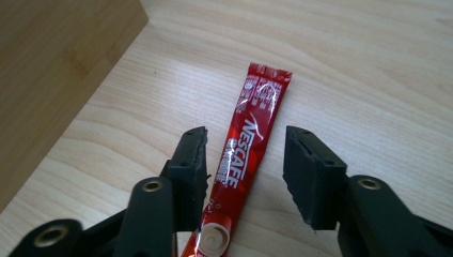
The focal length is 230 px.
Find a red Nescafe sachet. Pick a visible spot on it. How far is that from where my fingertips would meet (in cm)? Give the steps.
Where the fingertips would meet: pixel (244, 142), depth: about 11.2 cm
Red Nescafe sachet: pixel (246, 146), depth: about 12.4 cm
Ahead = object depth - fingertip depth = 12.4 - 11.2 = 1.2 cm
Right of the fingertips: about 0.2 cm
Down from the fingertips: about 0.3 cm
Straight-line distance = sqrt(ahead^2 + right^2 + down^2) = sqrt(1.2^2 + 0.2^2 + 0.3^2) = 1.3 cm
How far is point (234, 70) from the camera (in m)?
0.162
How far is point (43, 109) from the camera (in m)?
0.139
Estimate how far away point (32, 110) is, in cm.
13.4
